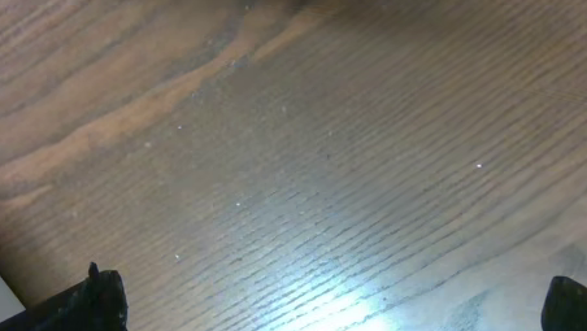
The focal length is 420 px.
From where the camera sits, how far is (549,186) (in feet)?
0.740

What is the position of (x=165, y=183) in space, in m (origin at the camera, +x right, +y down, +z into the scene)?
(-0.073, 0.010, 0.251)

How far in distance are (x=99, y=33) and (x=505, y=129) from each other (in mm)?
234

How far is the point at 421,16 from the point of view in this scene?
222 millimetres

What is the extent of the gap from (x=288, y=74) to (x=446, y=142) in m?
0.096

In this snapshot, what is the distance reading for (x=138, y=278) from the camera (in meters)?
0.261

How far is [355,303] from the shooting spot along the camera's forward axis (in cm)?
24.8

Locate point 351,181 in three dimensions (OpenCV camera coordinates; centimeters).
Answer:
(3.3, 0.9, 23.9)

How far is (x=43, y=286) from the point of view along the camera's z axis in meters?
0.269

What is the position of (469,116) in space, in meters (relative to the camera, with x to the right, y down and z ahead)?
(0.098, -0.027, 0.226)

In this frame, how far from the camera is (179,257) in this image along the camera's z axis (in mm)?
257

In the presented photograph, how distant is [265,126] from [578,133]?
17.6 centimetres

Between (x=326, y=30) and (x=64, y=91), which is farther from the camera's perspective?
(x=64, y=91)

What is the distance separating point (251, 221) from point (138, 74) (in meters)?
0.105

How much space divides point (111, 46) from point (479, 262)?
0.244m

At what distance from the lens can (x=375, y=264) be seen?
0.243 metres

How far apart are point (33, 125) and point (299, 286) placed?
7.08 inches

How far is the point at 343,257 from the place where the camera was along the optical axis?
245 mm

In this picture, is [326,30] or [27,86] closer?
[326,30]

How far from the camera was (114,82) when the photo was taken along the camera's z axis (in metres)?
0.247
